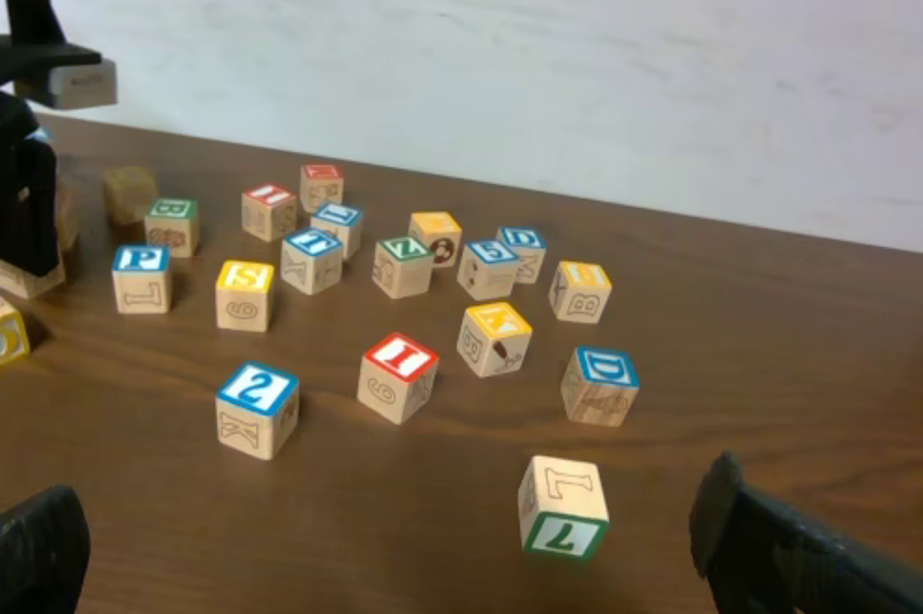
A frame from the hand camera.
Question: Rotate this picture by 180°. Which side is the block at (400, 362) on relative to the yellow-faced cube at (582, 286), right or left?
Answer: Right.

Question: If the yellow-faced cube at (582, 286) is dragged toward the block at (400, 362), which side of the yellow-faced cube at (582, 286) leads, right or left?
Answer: Left.

